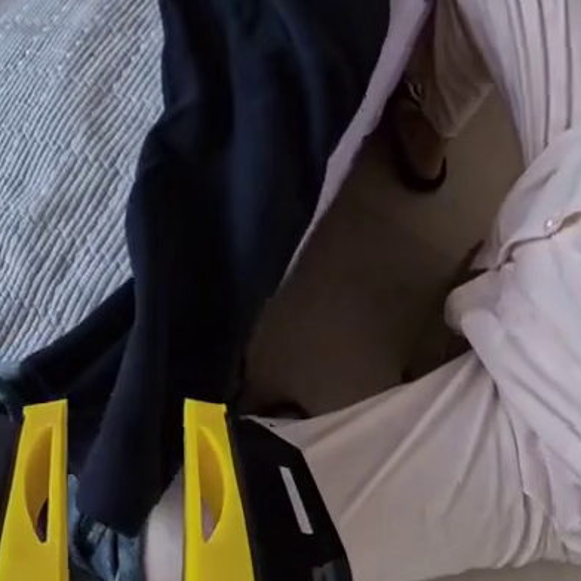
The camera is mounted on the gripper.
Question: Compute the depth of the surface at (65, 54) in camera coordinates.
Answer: 0.390 m

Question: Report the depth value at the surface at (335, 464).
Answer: 0.312 m

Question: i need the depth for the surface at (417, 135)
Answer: 0.779 m

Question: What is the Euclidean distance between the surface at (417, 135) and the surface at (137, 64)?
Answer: 0.549 m

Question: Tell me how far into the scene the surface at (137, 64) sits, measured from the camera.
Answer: 0.385 m

